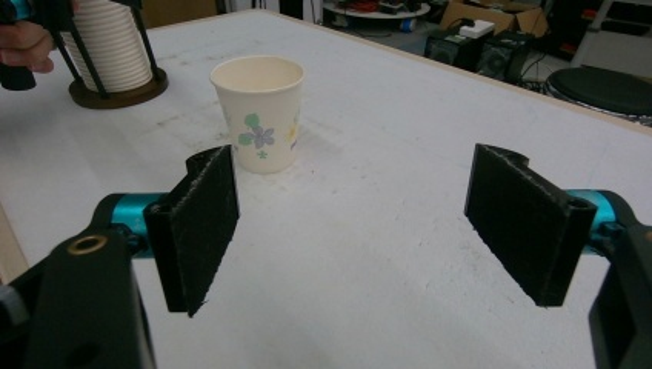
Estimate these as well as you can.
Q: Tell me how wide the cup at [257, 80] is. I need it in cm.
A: I'd put it at 5.7 cm.
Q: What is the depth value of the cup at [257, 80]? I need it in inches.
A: I'd estimate 11.3 in.
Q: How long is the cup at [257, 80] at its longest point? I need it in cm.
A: That's around 9.9 cm.
